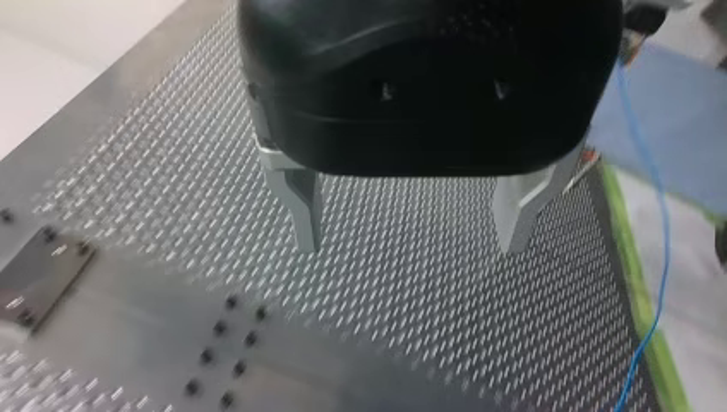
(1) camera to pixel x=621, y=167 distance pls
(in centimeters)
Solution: Around 117.3 centimeters
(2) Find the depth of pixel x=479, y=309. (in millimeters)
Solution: Around 633 millimeters
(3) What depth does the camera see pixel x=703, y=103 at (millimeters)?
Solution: Around 1335 millimeters
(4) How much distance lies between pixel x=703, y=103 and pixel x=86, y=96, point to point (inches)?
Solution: Around 55.1 inches
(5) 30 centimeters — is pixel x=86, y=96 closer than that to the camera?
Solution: Nope
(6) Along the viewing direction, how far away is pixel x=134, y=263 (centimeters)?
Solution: Around 48.8 centimeters
